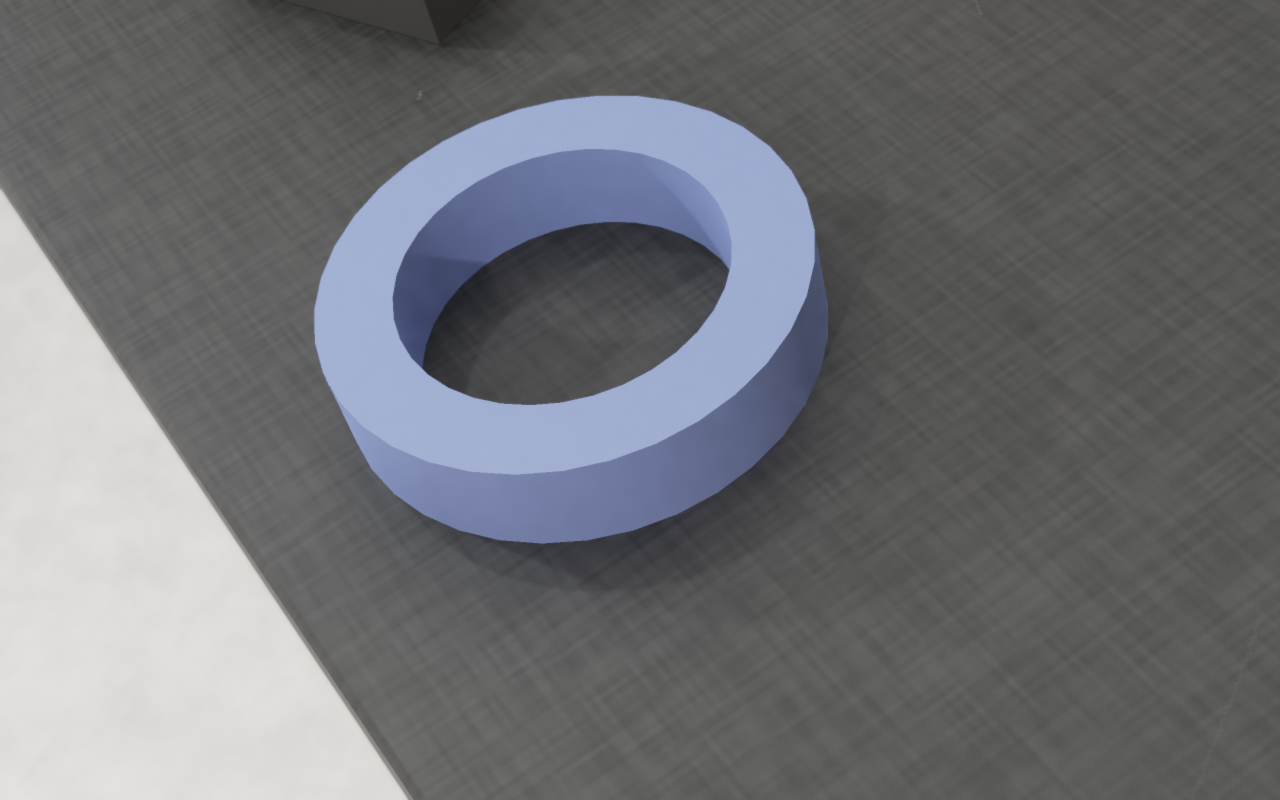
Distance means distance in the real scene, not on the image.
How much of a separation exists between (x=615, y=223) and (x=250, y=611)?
1.103 metres

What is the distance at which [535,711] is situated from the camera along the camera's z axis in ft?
1.290

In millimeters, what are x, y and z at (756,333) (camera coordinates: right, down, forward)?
(24, -14, 413)

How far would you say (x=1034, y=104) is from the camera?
475 millimetres

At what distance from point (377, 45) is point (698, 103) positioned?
0.097m

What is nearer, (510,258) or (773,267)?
(773,267)

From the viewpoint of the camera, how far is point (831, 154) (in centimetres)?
47.7

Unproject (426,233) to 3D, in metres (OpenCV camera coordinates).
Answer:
(-0.049, -0.038, 0.455)

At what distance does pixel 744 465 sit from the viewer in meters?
0.419

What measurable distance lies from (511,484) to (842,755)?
8.7cm

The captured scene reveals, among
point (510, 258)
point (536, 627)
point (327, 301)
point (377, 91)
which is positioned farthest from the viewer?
point (377, 91)

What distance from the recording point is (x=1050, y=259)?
0.443 meters

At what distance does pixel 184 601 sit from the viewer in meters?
1.539

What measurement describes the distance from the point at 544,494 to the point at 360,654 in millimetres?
51

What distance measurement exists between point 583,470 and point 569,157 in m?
0.093

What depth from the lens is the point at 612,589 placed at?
1.340 feet

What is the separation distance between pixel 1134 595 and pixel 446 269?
0.176 meters

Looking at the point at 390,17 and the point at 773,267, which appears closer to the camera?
the point at 773,267

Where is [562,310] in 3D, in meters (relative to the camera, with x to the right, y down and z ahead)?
(-0.018, -0.021, 0.462)

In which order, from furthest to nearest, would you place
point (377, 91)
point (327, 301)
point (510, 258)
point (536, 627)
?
point (377, 91), point (510, 258), point (327, 301), point (536, 627)

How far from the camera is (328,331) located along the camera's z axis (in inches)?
17.23

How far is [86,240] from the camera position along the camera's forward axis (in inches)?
20.08

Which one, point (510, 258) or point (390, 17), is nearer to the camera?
point (510, 258)
